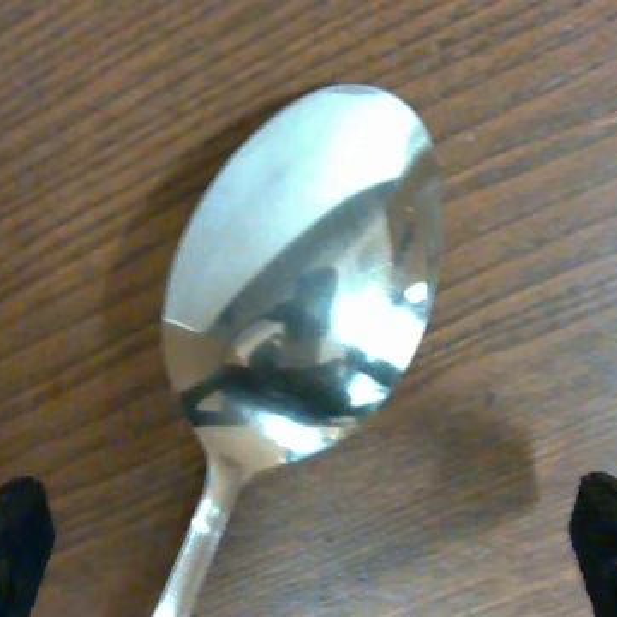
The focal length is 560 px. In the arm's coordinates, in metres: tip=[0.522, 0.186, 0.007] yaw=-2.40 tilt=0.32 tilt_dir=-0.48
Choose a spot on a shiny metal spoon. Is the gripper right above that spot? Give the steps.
Shiny metal spoon: pixel (300, 293)
Going straight down, the gripper lands at: (317, 473)
Gap right in the image: about -0.002 m
Gap up in the image: about 0.036 m
Image right, in the arm's axes = (cos(yaw), sin(yaw)) = (cos(-2.40), sin(-2.40)) = (-0.737, -0.675)
Image up, in the arm's axes = (-sin(yaw), cos(yaw)) = (0.675, -0.737)
Move = gap right * image right + gap up * image up = -0.002 * (-0.737, -0.675) + 0.036 * (0.675, -0.737) = (0.026, -0.025) m
Goal = tip + move = (0.522, 0.186) + (0.026, -0.025) = (0.548, 0.161) m
Distance to move = sqrt(0.026^2 + (-0.025)^2) = 0.036 m
Lined up (within 0.02 m)? 0.036 >= 0.02, so no
